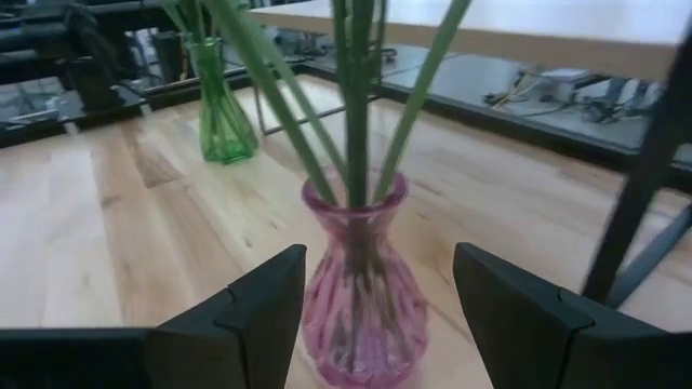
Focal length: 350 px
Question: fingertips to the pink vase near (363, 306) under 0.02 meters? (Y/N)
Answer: N.

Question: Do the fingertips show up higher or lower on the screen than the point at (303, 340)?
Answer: In the image, the fingertips appear higher than the point at (303, 340).

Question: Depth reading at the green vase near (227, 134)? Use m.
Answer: The green vase near (227, 134) has a depth from the camera of 0.398 meters.

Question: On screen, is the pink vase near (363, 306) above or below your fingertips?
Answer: The pink vase near (363, 306) appears below the fingertips in the picture.

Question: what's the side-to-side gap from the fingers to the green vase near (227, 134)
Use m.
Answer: The left/right displacement of the green vase near (227, 134) relative to the tool tip is 0.147 meters left.

